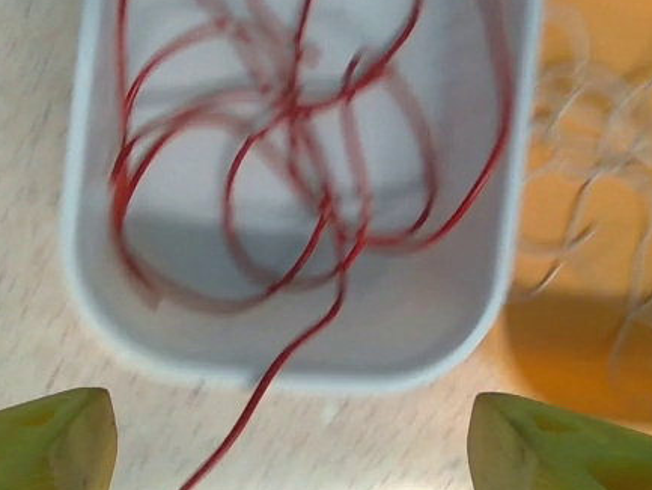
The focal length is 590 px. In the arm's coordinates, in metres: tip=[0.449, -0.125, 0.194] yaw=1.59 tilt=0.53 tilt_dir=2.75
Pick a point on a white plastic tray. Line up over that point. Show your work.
White plastic tray: pixel (419, 312)
Spot straight below the gripper: (204, 286)
Offset right in the picture ≈ 0.088 m
Offset up in the picture ≈ -0.009 m
Picture right, in the arm's axes = (cos(yaw), sin(yaw)) = (cos(1.59), sin(1.59)) = (-0.019, 1.000)
Picture up, in the arm's axes = (-sin(yaw), cos(yaw)) = (-1.000, -0.019)
Move = offset right · picture right + offset up · picture up = 0.088 · (-0.019, 1.000) + (-0.009) · (-1.000, -0.019) = (0.007, 0.088) m
Goal = tip + move = (0.449, -0.125) + (0.007, 0.088) = (0.456, -0.037) m
Length of the move = √(0.007² + 0.088²) = 0.088 m
Lined up to begin with (within 0.02 m)? 0.088 ≥ 0.02, so no
